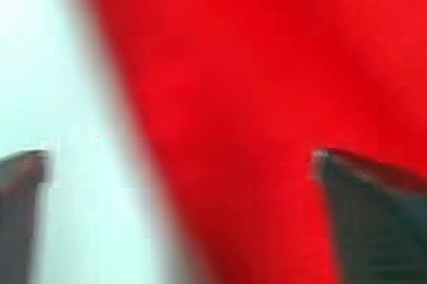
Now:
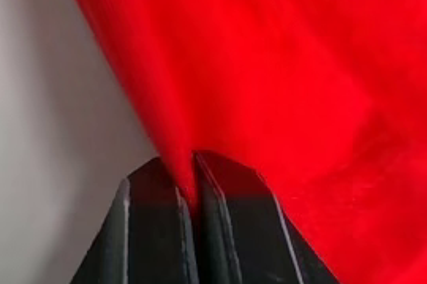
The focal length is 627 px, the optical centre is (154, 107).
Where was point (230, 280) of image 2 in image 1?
on the gripper
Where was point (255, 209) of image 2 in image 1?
on the gripper
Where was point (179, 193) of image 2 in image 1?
on the gripper
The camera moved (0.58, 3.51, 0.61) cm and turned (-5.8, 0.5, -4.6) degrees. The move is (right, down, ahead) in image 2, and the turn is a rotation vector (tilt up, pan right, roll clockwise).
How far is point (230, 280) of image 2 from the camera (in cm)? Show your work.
In image 1: it moves with the camera, so can't triangulate
Estimated depth ≈ 6.4 cm
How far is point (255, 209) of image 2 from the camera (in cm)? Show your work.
In image 1: it moves with the camera, so can't triangulate
Estimated depth ≈ 7.3 cm
